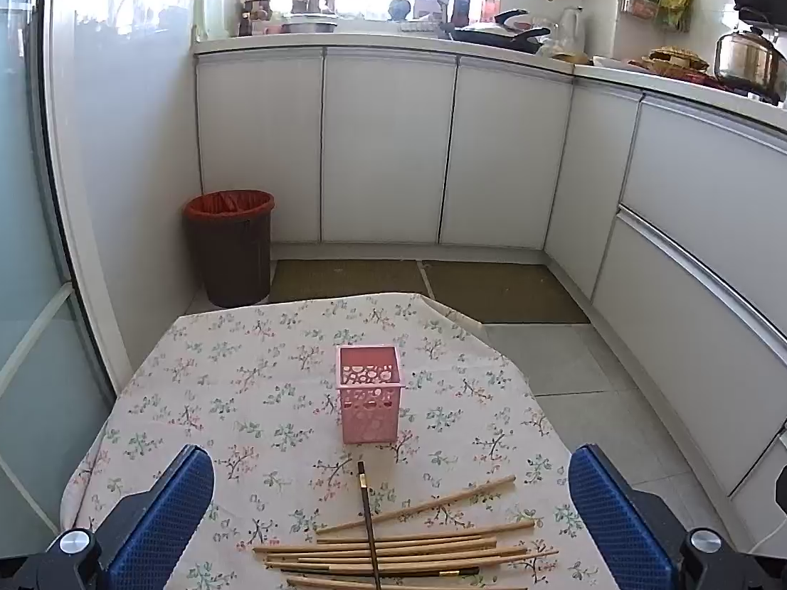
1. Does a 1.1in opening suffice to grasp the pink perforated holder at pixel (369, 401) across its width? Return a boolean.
false
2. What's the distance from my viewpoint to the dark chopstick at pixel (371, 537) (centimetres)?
roughly 42cm
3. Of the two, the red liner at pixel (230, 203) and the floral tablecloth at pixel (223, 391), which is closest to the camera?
the floral tablecloth
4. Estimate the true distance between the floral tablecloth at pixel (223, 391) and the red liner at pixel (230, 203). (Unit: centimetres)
roughly 88cm
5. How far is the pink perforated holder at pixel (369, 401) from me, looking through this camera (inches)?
roughly 20in
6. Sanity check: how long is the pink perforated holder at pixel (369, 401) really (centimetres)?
roughly 12cm
